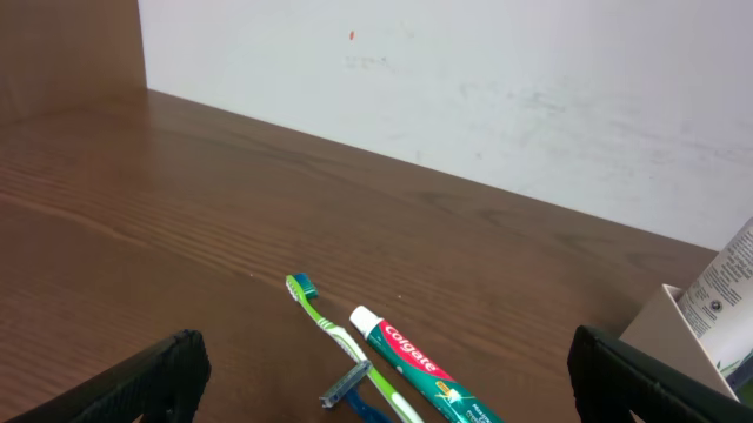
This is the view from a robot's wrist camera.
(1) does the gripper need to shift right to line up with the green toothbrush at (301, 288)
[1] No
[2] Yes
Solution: 1
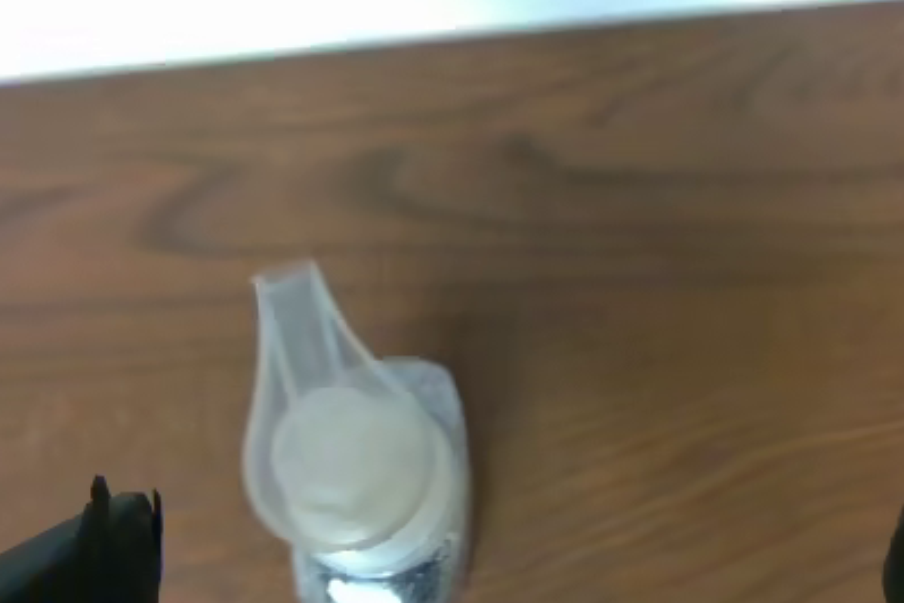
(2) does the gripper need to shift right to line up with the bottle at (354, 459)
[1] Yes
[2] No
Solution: 2
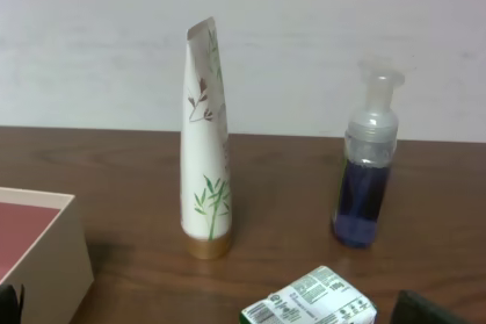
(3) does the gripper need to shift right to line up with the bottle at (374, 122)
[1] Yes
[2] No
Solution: 1
